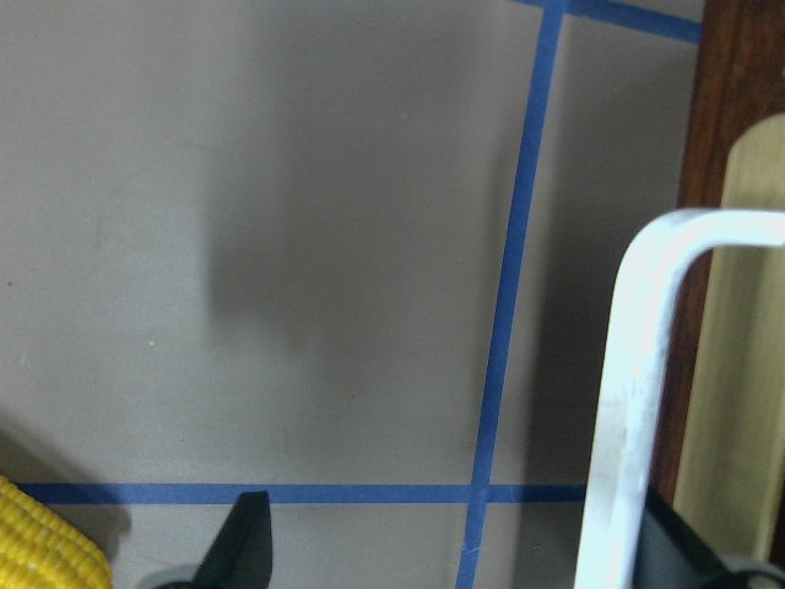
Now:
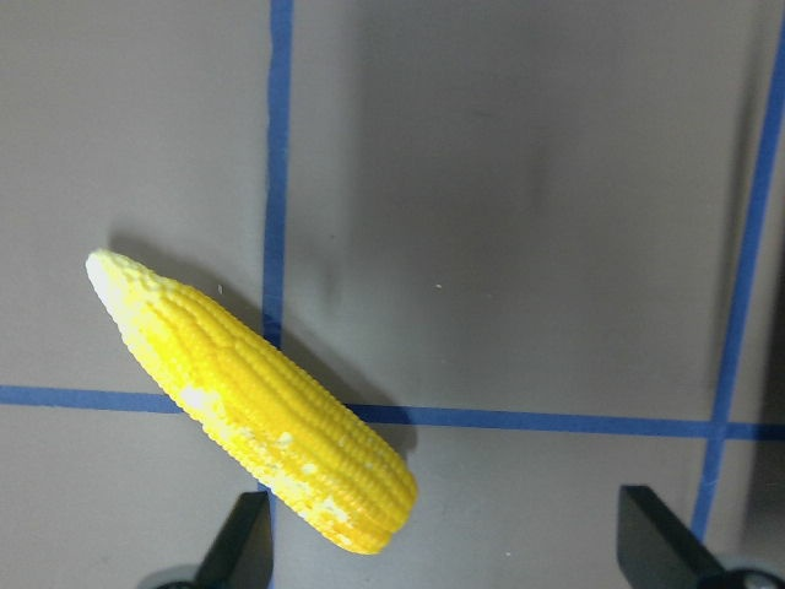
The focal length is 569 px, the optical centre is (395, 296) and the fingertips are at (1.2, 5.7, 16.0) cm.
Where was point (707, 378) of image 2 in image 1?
[465, 439]
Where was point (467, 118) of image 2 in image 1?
[187, 152]
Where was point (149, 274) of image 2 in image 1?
out of view
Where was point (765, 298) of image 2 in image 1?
[523, 355]
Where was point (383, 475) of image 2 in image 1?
[53, 577]
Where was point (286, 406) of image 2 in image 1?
out of view
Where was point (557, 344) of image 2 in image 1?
[299, 407]
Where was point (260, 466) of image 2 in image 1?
out of view
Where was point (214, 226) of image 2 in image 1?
out of view
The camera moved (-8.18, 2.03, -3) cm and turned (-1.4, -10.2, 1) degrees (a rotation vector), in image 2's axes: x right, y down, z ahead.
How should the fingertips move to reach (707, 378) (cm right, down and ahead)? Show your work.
Same point in image 1: (465, 439)
Lens distortion: small
Without the rotation = (465, 439) rotated by (1.4, 10.2, -1) degrees = (573, 427)
Shift in x = 573 - 707 = -134 px
Pixels from centre = 573 - 395 = 178 px
Depth = (focal length * move right - pixels from centre * move ahead) / shift = (569 * (-8.18) - 178 * (-3)) / (-134) = (-4654.42 - (-534)) / (-134) = -4120.42 / (-134) = 30.7 cm
Right of the camera = (x - centre x) * depth / focal length = (707 - 395) * 30.7 / 569 = 16.8 cm
Down from the camera = (y - centre y) * depth / focal length = (378 - 296) * 30.7 / 569 = 4.4 cm
Offset = (right, down, depth) - fingertips = (16.8, 4.4, 30.7) - (1.2, 5.7, 16.0) = (15.6, -1.3, 14.7) cm
Between the fingers? no
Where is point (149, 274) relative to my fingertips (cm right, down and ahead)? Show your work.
Same point in image 1: out of view, so can't triangulate
Depth ≈ 25.3 cm
Right of the camera = (x - centre x) * depth / focal length = (149 - 395) * 25.3 / 569 = -10.9 cm
Down from the camera = (y - centre y) * depth / focal length = (274 - 296) * 25.3 / 569 = -1.0 cm
Offset = (right, down, depth) - fingertips = (-10.9, -1.0, 25.3) - (1.2, 5.7, 16.0) = (-12.1, -6.7, 9.3) cm
Between the fingers? no
